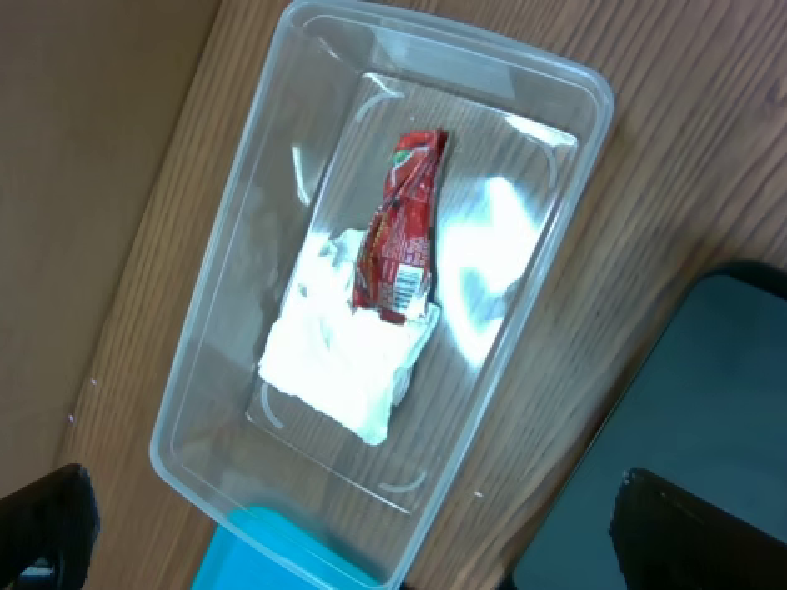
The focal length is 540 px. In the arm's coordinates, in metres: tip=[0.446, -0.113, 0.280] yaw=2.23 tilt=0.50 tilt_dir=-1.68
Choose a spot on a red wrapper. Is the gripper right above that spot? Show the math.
Red wrapper: pixel (396, 269)
Spot straight below the gripper: (510, 313)
Error right in the picture ≈ -0.070 m
Error up in the picture ≈ 0.030 m
Picture right, in the arm's axes = (cos(yaw), sin(yaw)) = (cos(2.23), sin(2.23)) = (-0.612, 0.790)
Picture up, in the arm's axes = (-sin(yaw), cos(yaw)) = (-0.790, -0.612)
Move = error right × picture right + error up × picture up = -0.070 × (-0.612, 0.790) + 0.030 × (-0.790, -0.612) = (0.019, -0.074) m
Goal = tip + move = (0.446, -0.113) + (0.019, -0.074) = (0.465, -0.187) m
Distance to move = √(0.019² + (-0.074)²) = 0.076 m
Lined up (within 0.02 m)? 0.076 ≥ 0.02, so no
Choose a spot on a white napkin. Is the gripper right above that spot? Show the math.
White napkin: pixel (340, 357)
Spot straight below the gripper: (510, 313)
Error right in the picture ≈ -0.115 m
Error up in the picture ≈ -0.035 m
Picture right, in the arm's axes = (cos(yaw), sin(yaw)) = (cos(2.23), sin(2.23)) = (-0.612, 0.790)
Picture up, in the arm's axes = (-sin(yaw), cos(yaw)) = (-0.790, -0.612)
Move = error right × picture right + error up × picture up = -0.115 × (-0.612, 0.790) + (-0.035) × (-0.790, -0.612) = (0.098, -0.069) m
Goal = tip + move = (0.446, -0.113) + (0.098, -0.069) = (0.544, -0.182) m
Distance to move = √(0.098² + (-0.069)²) = 0.120 m
Lined up (within 0.02 m)? 0.120 ≥ 0.02, so no
